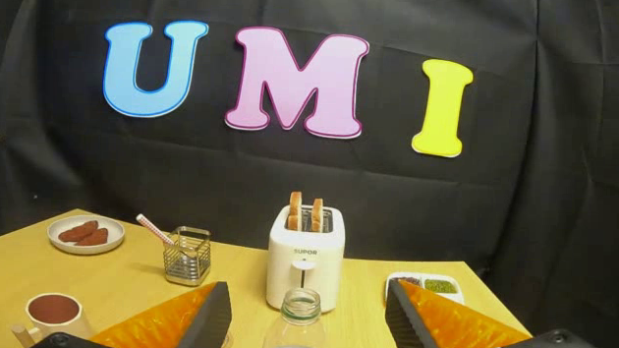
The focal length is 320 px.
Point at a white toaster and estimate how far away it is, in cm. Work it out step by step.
Pixel: (307, 252)
Edge pixels: (268, 254), (342, 260)
Size in pixels = √((342 − 268)² + (260 − 254)²) = 74 px
Actual size ≈ 11.6 cm
Distance = focal length × actual size ÷ size in pixels = 320 × 11.6 ÷ 74 = 50.2 cm
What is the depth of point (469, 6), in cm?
82.0
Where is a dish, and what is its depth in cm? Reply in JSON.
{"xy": [71, 222], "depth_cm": 65.5}
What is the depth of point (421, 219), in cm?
85.7
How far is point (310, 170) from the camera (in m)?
0.824
